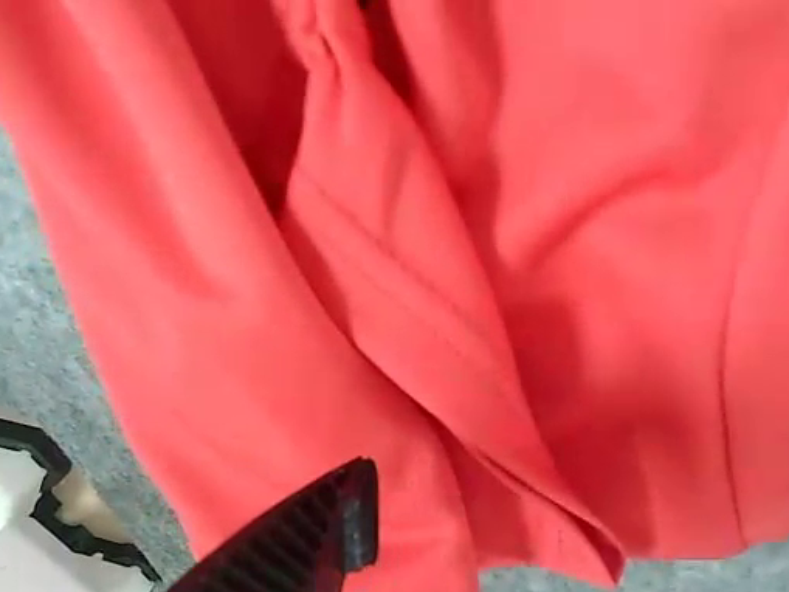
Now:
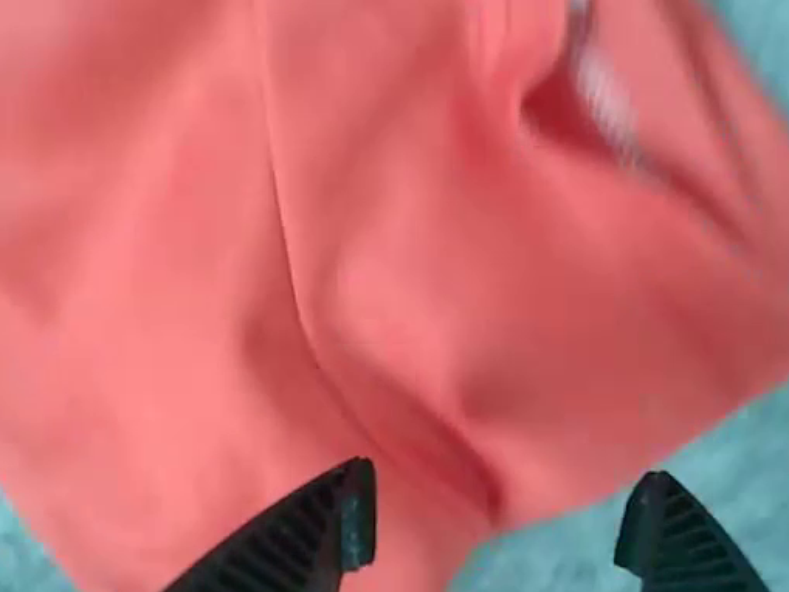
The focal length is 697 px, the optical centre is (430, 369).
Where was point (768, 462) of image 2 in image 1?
out of view
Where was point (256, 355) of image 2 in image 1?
[504, 313]
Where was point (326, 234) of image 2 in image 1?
[671, 225]
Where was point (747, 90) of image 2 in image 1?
out of view
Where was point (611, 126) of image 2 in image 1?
out of view
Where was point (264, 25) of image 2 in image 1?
out of view
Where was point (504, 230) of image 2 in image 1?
out of view
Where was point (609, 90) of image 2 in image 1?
out of view
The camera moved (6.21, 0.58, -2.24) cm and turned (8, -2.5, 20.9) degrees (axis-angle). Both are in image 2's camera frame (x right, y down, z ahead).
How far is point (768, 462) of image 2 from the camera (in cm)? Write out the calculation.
Match in image 1: out of view, so can't triangulate
Depth ≈ 16.9 cm
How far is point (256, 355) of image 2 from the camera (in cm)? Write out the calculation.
Match in image 1: (504, 313)
Lens distortion: small
With the camera's turn undone = (504, 313) rotated by (-8, 2.5, -20.9) degrees = (527, 380)
Parallax in x = 527 - 256 = 271 px
Pixels from centre = 527 - 430 = 97 px
Depth = (focal length * move right - pixels from centre * move ahead) / parallax = (697 * 6.21 - 97 * (-2.24)) / 271 = (4328.37 - (-217.28)) / 271 = 4545.65 / 271 = 16.8 cm
